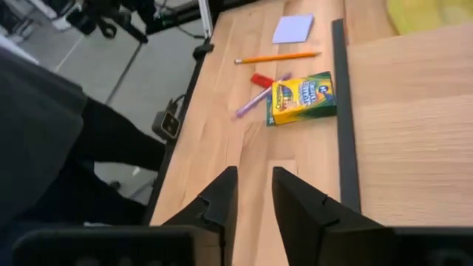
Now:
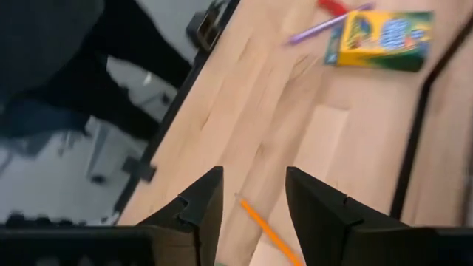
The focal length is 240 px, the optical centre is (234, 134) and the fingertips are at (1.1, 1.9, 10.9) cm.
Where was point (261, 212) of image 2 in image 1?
out of view
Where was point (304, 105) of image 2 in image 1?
[260, 163]
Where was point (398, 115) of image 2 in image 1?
[330, 151]
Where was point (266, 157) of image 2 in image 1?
[240, 217]
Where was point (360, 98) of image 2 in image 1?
[299, 146]
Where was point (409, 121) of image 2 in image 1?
[337, 152]
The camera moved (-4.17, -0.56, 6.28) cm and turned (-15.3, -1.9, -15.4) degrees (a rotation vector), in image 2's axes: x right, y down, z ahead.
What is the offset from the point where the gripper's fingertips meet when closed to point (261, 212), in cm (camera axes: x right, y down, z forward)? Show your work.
Match in image 1: out of view, so can't triangulate
Depth ~ 28.7 cm
Right of the camera = (x - centre x) * depth / focal length = (261 - 234) * 28.7 / 240 = 3.2 cm
Down from the camera = (y - centre y) * depth / focal length = (212 - 134) * 28.7 / 240 = 9.3 cm
Offset = (right, down, depth) - fingertips = (3.2, 9.3, 28.7) - (1.1, 1.9, 10.9) = (2.1, 7.4, 17.8) cm
Is that point where the fingertips would close? no
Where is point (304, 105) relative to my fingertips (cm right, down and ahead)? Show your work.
Match in image 1: (260, 163)
Lens distortion: small
With the camera's turn undone = (260, 163) rotated by (15.3, 1.9, 15.4) degrees = (268, 106)
Shift in x = 268 - 304 = -36 px
Pixels from centre = 268 - 234 = 34 px
Depth = (focal length * move right - pixels from centre * move ahead) / shift = (240 * (-4.17) - 34 * 6.28) / (-36) = (-1000.8 - 213.52) / (-36) = -1214.32 / (-36) = 33.7 cm
Right of the camera = (x - centre x) * depth / focal length = (304 - 234) * 33.7 / 240 = 9.8 cm
Down from the camera = (y - centre y) * depth / focal length = (105 - 134) * 33.7 / 240 = -4.1 cm
Offset = (right, down, depth) - fingertips = (9.8, -4.1, 33.7) - (1.1, 1.9, 10.9) = (8.7, -6.0, 22.8) cm
Is that point where the fingertips would close? no
